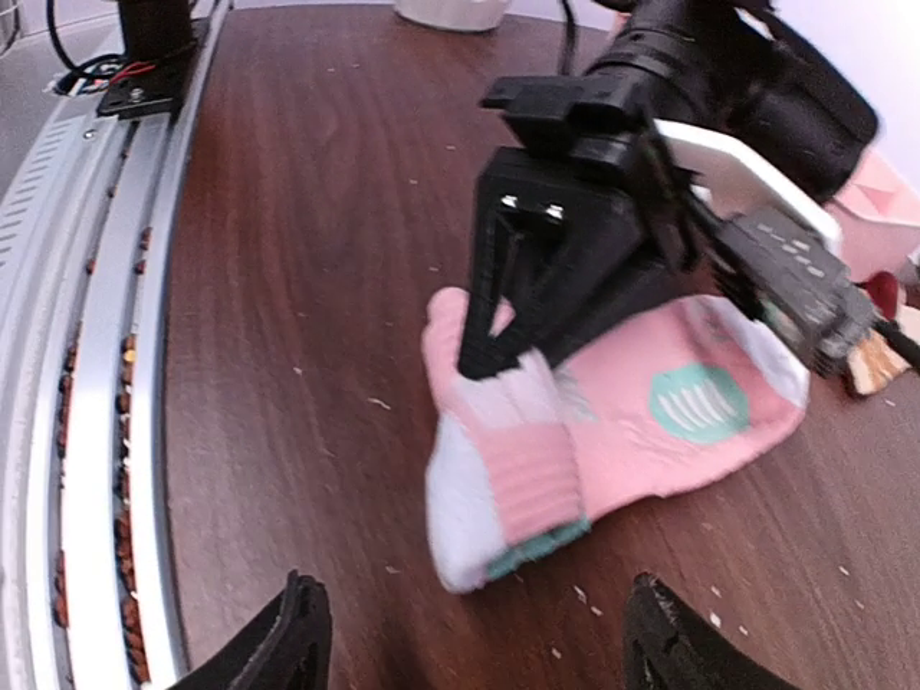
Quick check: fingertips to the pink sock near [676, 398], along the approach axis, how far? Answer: 11.5cm
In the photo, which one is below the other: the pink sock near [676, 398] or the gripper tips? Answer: the gripper tips
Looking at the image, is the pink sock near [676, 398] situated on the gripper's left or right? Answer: right
